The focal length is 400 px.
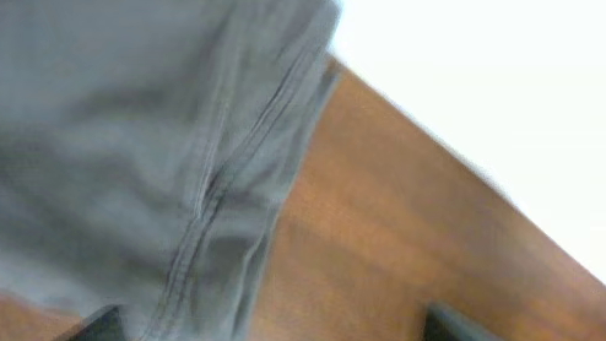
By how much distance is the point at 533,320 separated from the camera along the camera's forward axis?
512mm

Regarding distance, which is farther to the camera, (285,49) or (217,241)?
(285,49)

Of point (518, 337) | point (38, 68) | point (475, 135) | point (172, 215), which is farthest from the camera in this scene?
point (518, 337)

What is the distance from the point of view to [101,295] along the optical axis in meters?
0.209

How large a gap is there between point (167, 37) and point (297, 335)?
0.237 metres

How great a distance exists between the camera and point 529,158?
0.406 m

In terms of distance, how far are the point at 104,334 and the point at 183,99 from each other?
173 mm

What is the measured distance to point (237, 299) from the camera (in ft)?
0.857

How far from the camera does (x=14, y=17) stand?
18.3 centimetres

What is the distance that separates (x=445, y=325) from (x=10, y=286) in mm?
209

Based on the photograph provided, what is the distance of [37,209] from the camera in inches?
7.58

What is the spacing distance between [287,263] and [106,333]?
23.8 cm

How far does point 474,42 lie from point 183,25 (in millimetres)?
203

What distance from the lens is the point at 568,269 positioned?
0.574 m

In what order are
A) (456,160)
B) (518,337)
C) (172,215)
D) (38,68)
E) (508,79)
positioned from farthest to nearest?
(518,337) → (456,160) → (508,79) → (172,215) → (38,68)

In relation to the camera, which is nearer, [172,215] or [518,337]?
[172,215]

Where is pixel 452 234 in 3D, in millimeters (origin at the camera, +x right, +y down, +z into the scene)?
(158, 69, 433)

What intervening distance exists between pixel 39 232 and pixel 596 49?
349mm

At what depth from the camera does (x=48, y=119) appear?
0.638ft

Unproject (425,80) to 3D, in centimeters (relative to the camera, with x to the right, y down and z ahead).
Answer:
(10.4, -7.7, 35.1)

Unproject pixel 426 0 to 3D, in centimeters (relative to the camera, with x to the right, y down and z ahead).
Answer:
(8.2, -11.4, 27.6)

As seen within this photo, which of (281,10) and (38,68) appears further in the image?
(281,10)

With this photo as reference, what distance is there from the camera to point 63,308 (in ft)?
0.658
